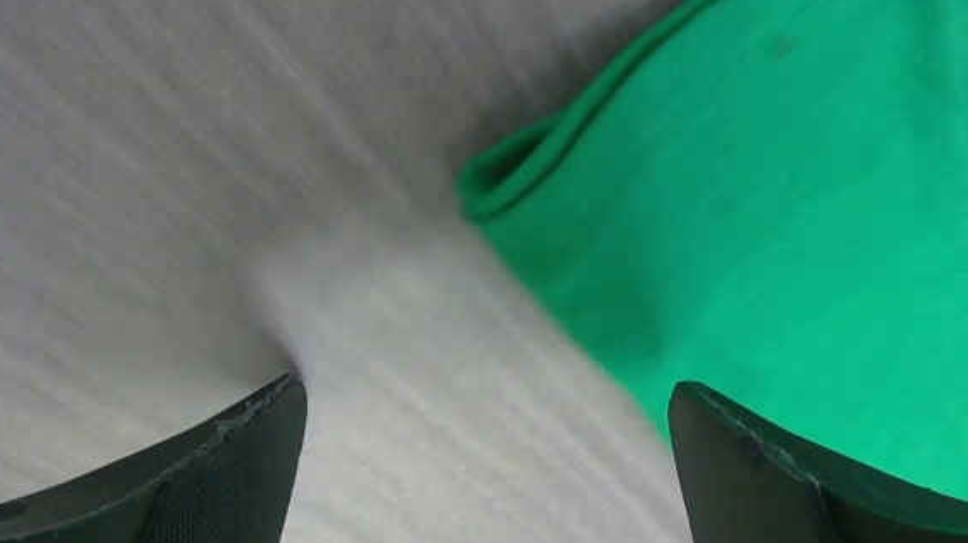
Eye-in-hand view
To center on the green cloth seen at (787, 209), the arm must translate right.
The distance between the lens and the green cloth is 6.7in.
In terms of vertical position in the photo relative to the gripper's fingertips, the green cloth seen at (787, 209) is further up.
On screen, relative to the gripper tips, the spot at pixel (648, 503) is lower.
